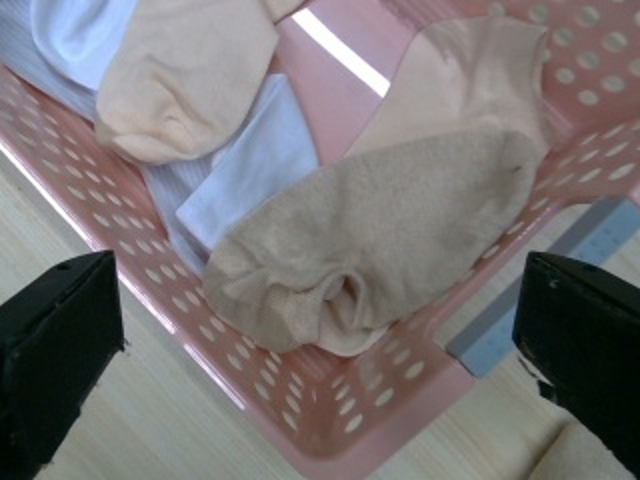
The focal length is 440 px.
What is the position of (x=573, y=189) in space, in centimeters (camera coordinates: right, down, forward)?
(10.3, -2.1, 18.8)

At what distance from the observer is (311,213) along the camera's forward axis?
0.682 ft

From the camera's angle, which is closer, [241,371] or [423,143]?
[241,371]

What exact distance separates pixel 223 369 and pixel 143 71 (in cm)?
15.3

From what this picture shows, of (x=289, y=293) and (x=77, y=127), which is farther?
(x=77, y=127)

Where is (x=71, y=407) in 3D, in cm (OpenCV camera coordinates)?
(-4.2, 2.8, 7.0)

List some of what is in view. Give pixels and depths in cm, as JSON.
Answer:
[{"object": "folded white sock", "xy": [251, 167], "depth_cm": 20.8}, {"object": "peach sock", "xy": [187, 85], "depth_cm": 20.7}, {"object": "tan sock", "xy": [375, 235], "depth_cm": 21.7}]

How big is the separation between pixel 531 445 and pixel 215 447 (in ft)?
0.54

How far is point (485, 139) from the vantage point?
0.721 feet

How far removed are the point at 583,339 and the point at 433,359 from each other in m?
0.09

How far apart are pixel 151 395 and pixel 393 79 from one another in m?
0.21

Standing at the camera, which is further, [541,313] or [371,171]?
[371,171]

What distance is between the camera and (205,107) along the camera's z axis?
0.20m

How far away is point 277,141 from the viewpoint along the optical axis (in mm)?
216

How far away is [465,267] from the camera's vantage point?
0.20m

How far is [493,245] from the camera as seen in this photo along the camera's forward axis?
19.7 cm

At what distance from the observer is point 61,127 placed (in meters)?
0.21

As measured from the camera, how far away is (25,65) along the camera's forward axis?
21.6cm
